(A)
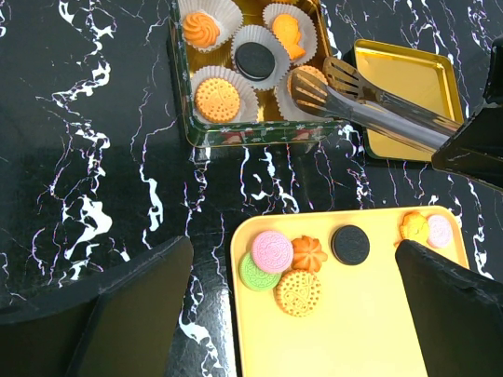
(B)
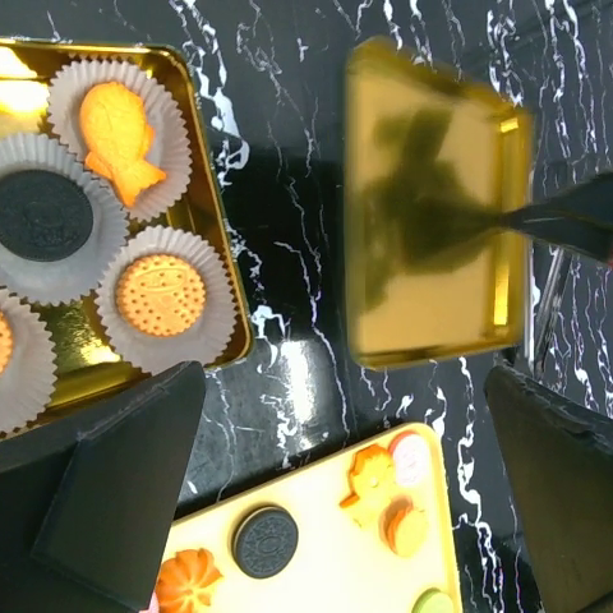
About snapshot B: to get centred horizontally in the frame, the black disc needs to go right.
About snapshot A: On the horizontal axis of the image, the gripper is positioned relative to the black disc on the left.
